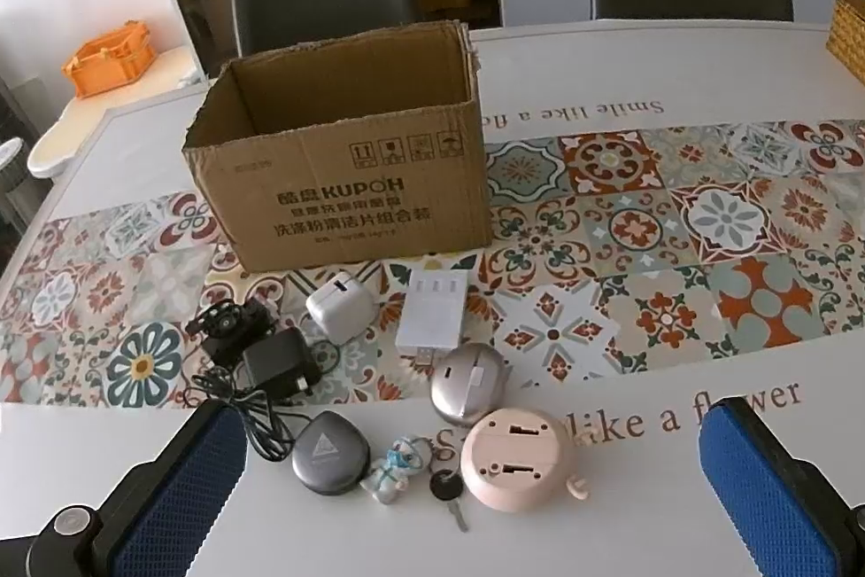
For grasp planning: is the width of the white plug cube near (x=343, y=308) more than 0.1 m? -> No.
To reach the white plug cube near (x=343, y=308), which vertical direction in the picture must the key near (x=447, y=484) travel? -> Up.
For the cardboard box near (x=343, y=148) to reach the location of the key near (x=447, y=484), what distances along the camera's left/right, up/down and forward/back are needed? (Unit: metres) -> Right 0.077 m, down 0.228 m and back 0.047 m.
